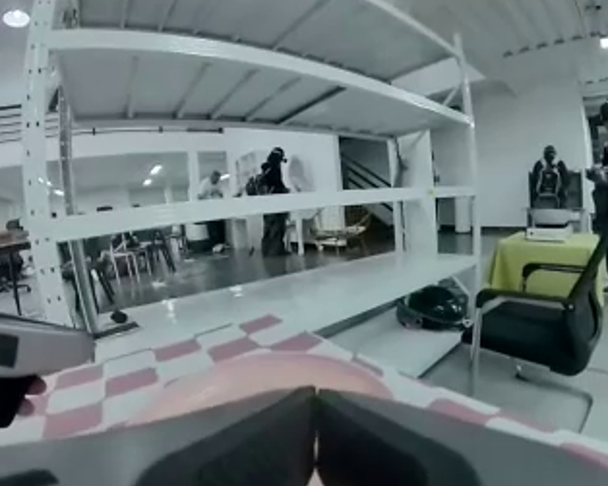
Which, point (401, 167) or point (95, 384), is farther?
point (401, 167)

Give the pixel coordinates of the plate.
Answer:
(231, 382)

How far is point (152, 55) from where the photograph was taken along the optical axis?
0.599m

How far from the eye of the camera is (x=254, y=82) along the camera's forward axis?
0.948 m

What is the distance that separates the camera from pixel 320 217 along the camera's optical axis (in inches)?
170.83

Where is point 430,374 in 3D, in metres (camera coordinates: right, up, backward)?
(0.695, -0.729, -1.441)

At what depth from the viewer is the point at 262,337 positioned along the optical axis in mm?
525

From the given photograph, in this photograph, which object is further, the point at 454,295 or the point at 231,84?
the point at 454,295

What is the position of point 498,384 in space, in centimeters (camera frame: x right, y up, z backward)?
(100.8, -73.7, -124.7)

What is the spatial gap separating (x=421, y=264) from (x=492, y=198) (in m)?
4.049

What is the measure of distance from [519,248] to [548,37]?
3176mm

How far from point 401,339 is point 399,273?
1.430ft

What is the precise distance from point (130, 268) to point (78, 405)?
4.073 m

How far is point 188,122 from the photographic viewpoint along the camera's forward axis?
3.917 feet

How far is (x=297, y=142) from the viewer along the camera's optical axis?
453.6 centimetres

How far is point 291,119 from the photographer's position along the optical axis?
54.07 inches

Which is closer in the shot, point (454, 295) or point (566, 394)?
point (566, 394)

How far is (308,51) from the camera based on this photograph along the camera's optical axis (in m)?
1.458
